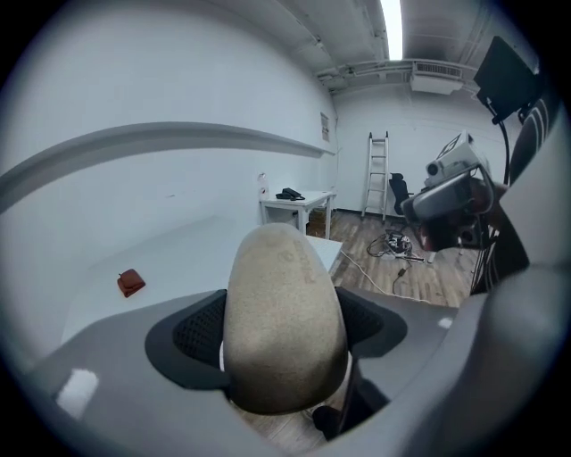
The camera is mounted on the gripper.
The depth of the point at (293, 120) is 146 cm.
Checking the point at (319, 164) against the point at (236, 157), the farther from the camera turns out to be the point at (319, 164).
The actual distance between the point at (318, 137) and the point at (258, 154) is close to 135 cm.
